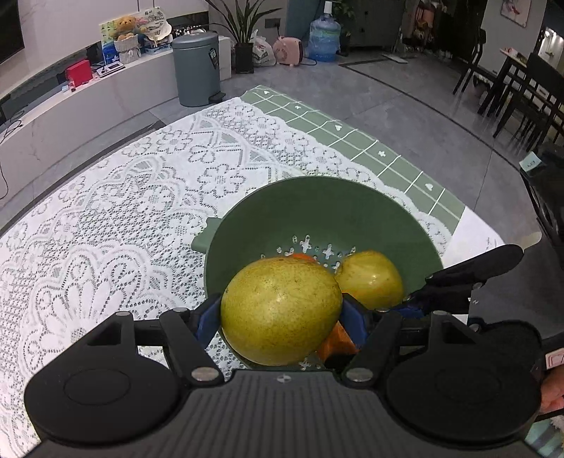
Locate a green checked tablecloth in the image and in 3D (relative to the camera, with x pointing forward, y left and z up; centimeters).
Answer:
(370, 140), at (44.5, -16.1, 17.5)

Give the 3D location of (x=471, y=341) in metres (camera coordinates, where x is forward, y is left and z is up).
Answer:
(0.064, -0.061, -0.034)

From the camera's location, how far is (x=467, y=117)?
5.524 ft

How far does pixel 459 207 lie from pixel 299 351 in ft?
1.294

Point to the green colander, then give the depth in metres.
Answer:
(317,204), 0.269 metres

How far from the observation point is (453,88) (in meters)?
2.152

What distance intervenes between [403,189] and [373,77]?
2.003 m

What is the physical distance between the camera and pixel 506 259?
12.9 cm

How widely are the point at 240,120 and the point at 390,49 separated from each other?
3.320 meters

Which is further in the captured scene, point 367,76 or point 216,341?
point 367,76

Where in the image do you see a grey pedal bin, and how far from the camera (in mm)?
(196, 69), 1117 mm

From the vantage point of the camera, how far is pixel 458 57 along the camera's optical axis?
3.322 metres

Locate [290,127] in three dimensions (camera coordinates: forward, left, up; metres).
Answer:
(0.450, -0.014, 0.197)

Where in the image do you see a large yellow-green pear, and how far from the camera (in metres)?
(281,311), 0.119 metres

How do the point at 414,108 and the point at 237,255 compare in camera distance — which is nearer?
the point at 237,255

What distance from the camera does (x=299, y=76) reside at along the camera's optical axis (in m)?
1.641

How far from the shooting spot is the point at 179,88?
1237 mm

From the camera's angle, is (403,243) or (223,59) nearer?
(403,243)

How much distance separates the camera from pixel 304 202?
26.6 centimetres

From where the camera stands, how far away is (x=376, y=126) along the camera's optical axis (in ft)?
4.258

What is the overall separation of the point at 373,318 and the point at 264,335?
0.167ft

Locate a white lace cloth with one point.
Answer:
[140,197]
